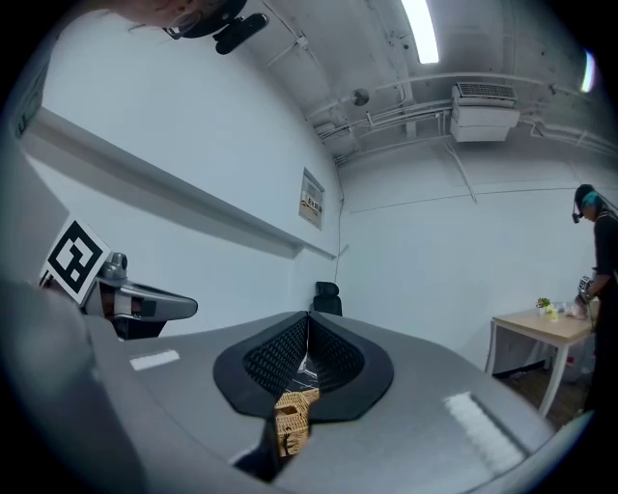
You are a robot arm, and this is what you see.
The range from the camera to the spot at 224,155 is 0.7 m.
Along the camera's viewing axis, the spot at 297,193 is 1.2 m out.
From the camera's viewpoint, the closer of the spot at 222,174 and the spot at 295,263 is the spot at 222,174.
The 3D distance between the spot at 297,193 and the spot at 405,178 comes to 1.5 m.
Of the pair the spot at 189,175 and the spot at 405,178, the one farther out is the spot at 405,178.
